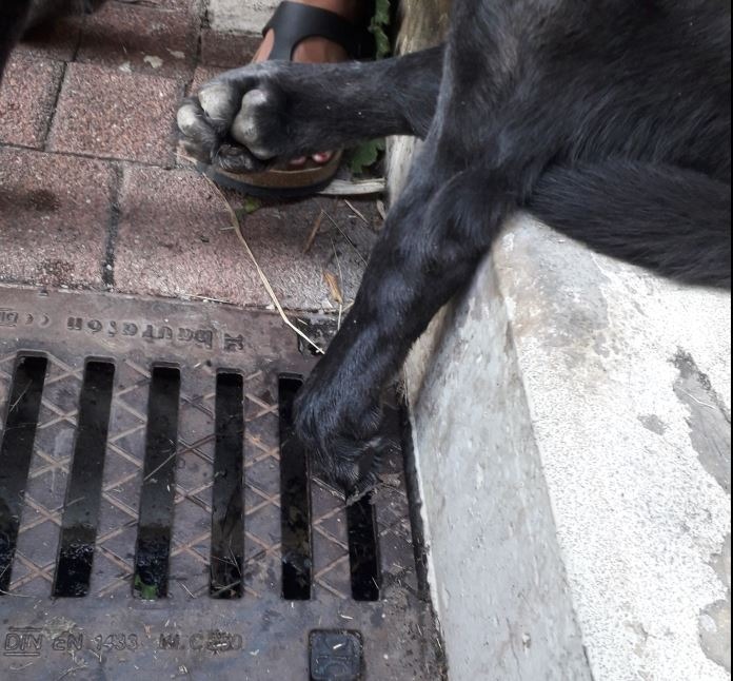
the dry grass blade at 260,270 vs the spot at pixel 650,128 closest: the spot at pixel 650,128
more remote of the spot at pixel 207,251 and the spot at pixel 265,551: the spot at pixel 207,251
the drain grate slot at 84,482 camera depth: 0.734 m
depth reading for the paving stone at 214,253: 0.833 m
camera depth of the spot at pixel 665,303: 0.638 m
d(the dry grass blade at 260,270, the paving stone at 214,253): 0.036 m
